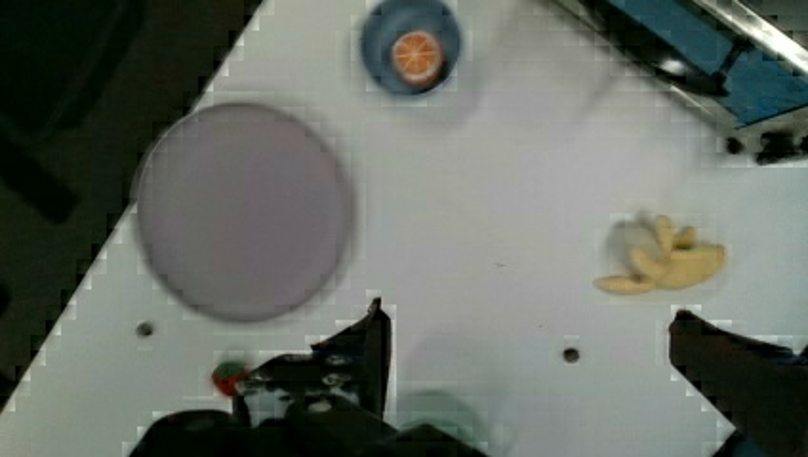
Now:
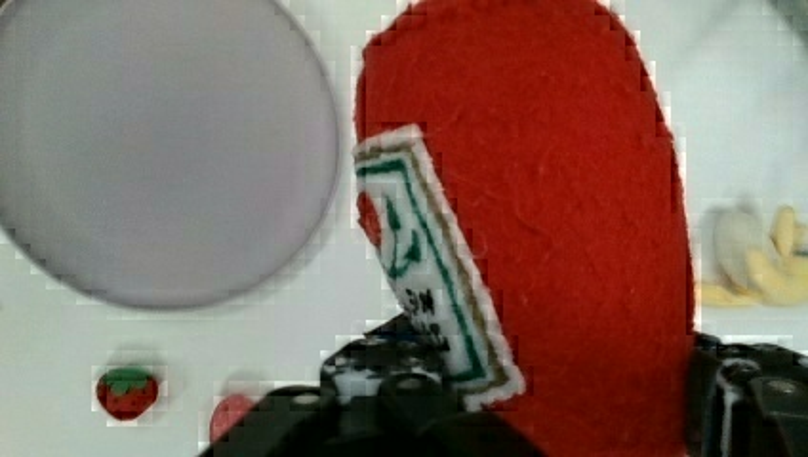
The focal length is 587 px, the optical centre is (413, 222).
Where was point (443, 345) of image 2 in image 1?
moved
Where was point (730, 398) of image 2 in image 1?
on the gripper
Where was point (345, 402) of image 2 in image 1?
on the gripper
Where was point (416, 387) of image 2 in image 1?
on the gripper
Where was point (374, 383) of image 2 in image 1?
on the gripper
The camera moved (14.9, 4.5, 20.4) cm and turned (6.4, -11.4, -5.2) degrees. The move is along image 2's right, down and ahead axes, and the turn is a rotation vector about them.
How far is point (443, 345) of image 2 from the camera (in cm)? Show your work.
Same point in image 1: it moved, so can't triangulate
Estimated depth: about 12.2 cm
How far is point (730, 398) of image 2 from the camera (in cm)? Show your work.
Same point in image 1: it moves with the camera, so can't triangulate
Estimated depth: about 12.0 cm
